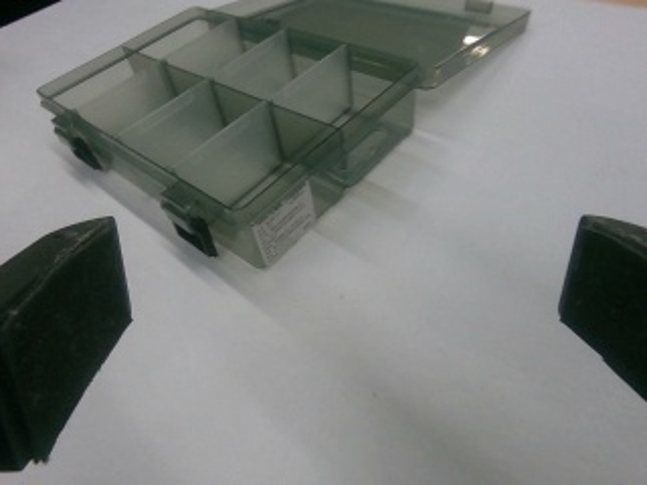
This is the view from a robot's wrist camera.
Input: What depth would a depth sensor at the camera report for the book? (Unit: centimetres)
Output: Not in view
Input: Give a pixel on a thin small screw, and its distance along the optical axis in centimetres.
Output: Not in the image
